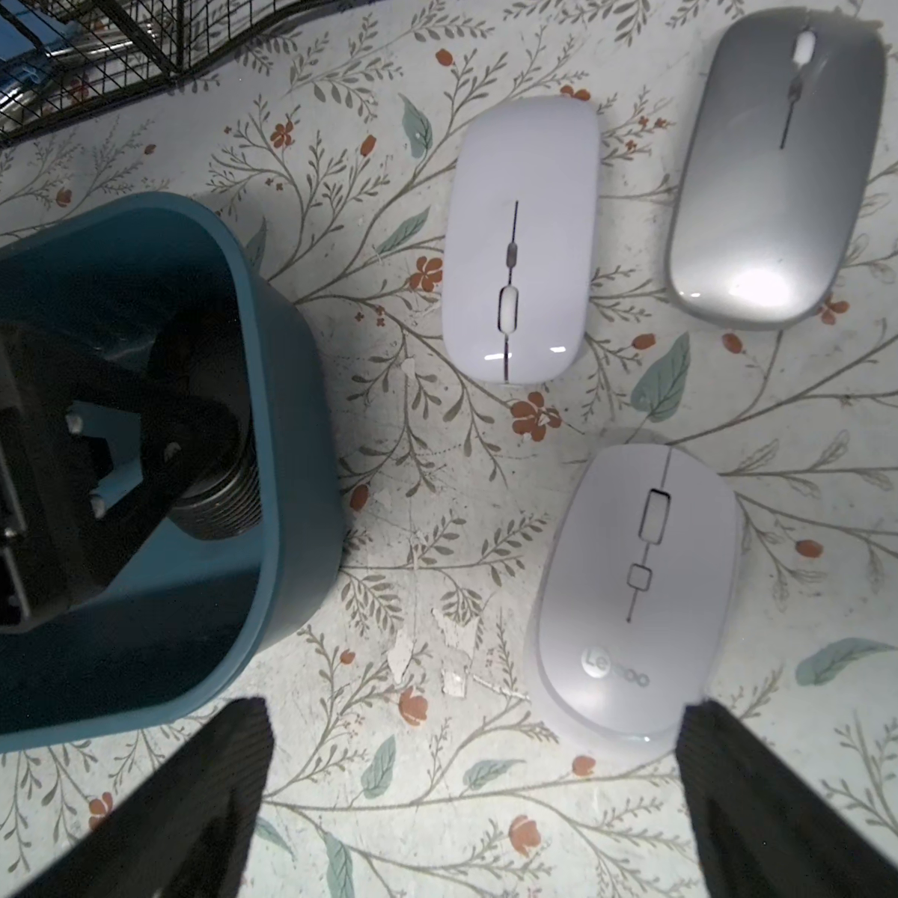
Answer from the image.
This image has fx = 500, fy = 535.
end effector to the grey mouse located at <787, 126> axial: 13 cm
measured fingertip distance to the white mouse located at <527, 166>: 18 cm
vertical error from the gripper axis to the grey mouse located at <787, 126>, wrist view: 10 cm up
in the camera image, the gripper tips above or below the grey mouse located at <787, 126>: below
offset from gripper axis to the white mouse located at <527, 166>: 2 cm right, 9 cm up
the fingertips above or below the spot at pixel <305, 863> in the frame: above
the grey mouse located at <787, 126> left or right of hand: right
